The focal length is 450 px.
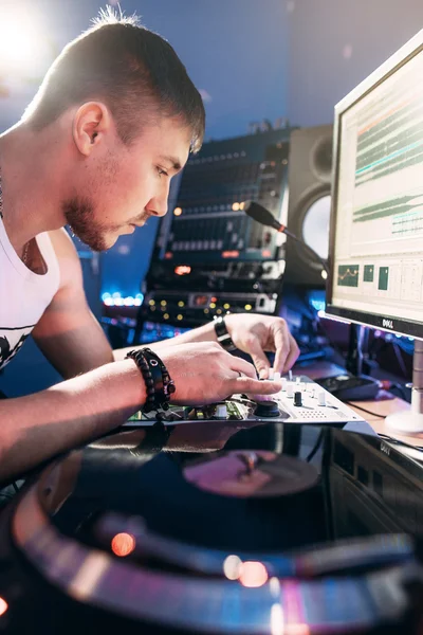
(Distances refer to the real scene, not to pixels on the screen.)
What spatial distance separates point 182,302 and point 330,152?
64 cm

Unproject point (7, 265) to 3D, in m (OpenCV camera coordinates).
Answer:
(-0.35, -0.09, 0.77)

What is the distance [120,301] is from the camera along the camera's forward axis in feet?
6.96

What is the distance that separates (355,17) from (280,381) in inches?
77.6

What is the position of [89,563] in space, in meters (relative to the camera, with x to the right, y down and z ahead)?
(-0.06, 0.13, 0.23)

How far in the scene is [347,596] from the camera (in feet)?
0.69

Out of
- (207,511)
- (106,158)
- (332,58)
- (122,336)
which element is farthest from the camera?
(332,58)

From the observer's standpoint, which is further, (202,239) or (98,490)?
(202,239)

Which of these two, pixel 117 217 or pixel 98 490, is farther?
pixel 117 217

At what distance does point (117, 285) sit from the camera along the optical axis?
2559 millimetres

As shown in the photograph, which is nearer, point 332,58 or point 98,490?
point 98,490

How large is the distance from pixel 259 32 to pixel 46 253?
6.93 feet

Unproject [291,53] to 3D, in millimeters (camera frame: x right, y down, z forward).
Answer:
(439, -1451, 2455)

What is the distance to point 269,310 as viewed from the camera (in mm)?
1298

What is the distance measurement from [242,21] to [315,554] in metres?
2.71

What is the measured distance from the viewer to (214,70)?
7.98 feet

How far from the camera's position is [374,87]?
2.40 feet

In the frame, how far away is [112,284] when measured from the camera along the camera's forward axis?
2.56 metres

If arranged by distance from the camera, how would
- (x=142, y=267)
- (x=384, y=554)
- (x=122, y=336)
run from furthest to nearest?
(x=142, y=267) > (x=122, y=336) > (x=384, y=554)

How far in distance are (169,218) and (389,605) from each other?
1.58 m

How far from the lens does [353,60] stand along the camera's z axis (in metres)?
1.98

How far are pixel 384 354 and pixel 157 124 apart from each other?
1.00m

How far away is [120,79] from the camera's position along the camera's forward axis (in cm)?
74
